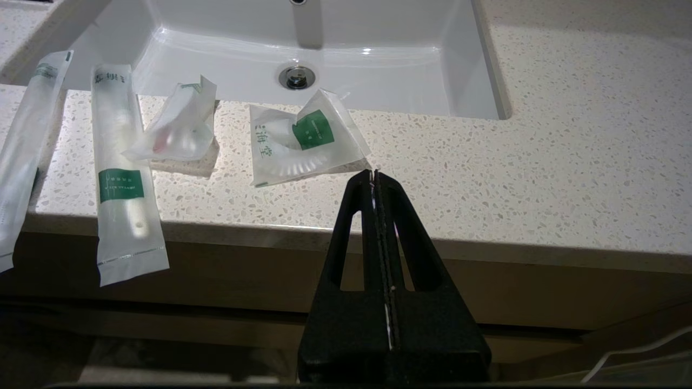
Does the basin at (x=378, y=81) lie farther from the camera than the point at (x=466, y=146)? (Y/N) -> Y
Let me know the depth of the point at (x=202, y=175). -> about 0.281m
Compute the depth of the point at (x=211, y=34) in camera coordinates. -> about 0.592m
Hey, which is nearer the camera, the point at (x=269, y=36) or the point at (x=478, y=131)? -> the point at (x=478, y=131)
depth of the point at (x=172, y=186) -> about 0.275m
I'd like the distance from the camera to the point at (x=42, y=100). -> about 0.295m
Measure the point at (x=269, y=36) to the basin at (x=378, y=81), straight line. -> about 0.204m
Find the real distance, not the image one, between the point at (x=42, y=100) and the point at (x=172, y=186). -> about 0.144m
